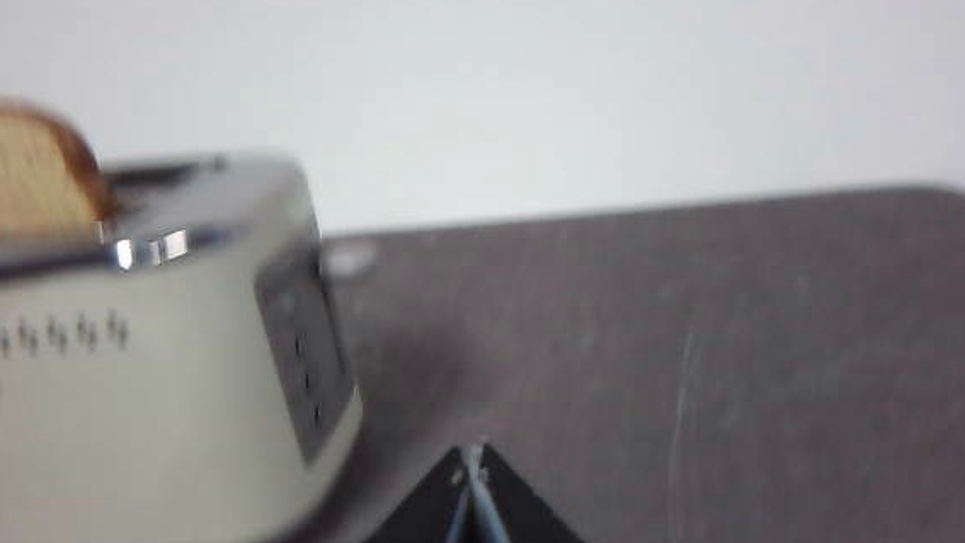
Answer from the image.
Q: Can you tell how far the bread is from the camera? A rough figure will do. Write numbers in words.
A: three hundred fifty-two millimetres
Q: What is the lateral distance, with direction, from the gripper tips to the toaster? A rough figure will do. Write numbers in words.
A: left: one hundred forty-three millimetres
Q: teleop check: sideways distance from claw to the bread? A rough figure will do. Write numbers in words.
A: left: two hundred thirteen millimetres
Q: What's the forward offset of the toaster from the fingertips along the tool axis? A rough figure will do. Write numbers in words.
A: one hundred ninety-one millimetres
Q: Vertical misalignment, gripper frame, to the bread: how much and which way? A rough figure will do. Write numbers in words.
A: up: seven millimetres
